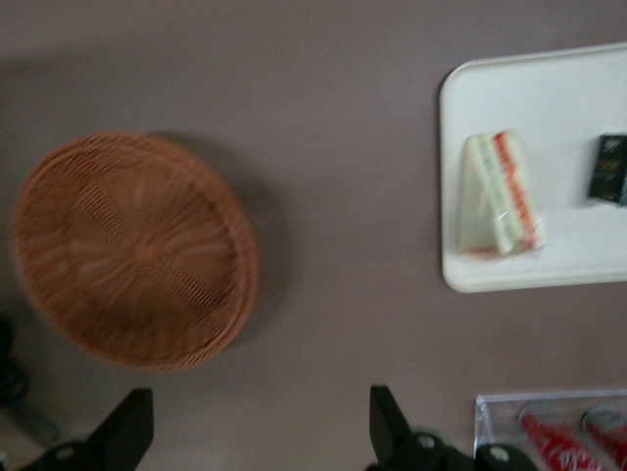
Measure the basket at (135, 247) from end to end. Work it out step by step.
Actual size ~ 28.7 cm
Endpoints: (39, 165), (235, 336)
Size in the image = sqrt((235 - 39)**2 + (336 - 165)**2) = 260 px
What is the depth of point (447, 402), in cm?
53.6
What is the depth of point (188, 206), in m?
0.460
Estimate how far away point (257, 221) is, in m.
0.476
